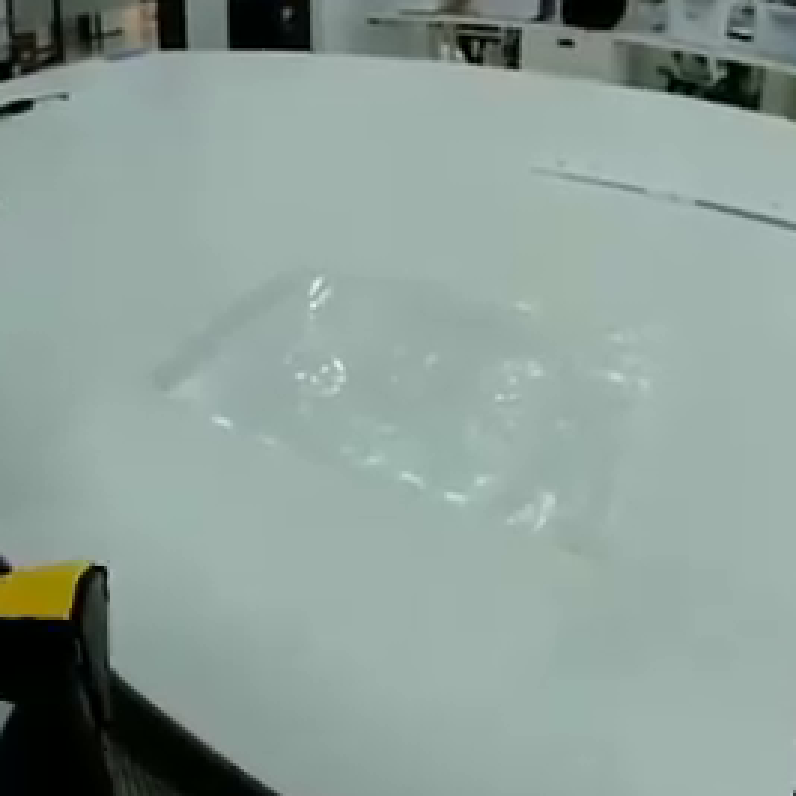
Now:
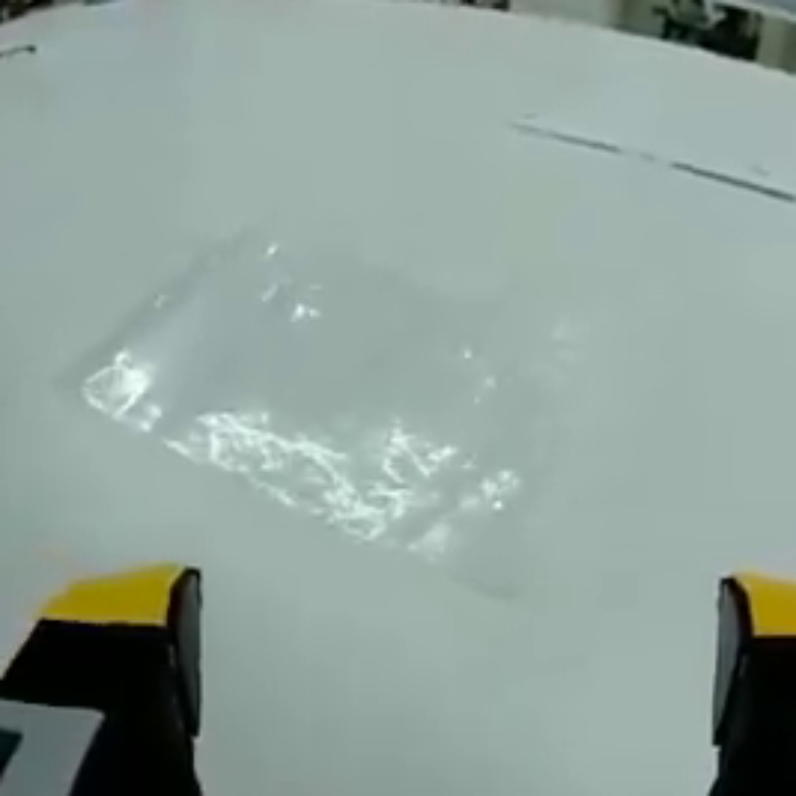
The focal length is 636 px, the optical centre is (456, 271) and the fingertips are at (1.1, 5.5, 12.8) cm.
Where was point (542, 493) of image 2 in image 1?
[612, 478]
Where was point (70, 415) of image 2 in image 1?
[156, 414]
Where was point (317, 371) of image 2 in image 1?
[392, 378]
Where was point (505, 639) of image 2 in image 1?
[596, 599]
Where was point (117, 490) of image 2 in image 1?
[211, 476]
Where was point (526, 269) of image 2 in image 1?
[572, 294]
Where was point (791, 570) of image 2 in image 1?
out of view
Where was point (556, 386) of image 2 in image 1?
[611, 394]
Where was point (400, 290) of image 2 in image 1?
[459, 311]
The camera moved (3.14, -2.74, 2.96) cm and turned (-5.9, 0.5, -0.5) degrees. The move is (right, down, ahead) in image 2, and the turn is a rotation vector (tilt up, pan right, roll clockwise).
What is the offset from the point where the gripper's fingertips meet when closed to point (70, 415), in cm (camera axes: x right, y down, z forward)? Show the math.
In image 1: (156, 414)
Lens distortion: too large to triangulate
Estimated depth ≈ 25.6 cm
Right of the camera ≈ -18.3 cm
Down from the camera ≈ 6.9 cm
From the fingertips = (right, down, depth) − fingertips = (-18.3, 6.9, 25.6) − (1.1, 5.5, 12.8) = (-19.4, 1.4, 12.8) cm
Between the fingers? no
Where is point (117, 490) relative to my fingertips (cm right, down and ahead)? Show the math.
In image 1: (211, 476)
Lens distortion: too large to triangulate
Estimated depth ≈ 22.7 cm
Right of the camera ≈ -14.1 cm
Down from the camera ≈ 9.2 cm
From the fingertips = (right, down, depth) − fingertips = (-14.1, 9.2, 22.7) − (1.1, 5.5, 12.8) = (-15.2, 3.7, 9.9) cm
Between the fingers? no
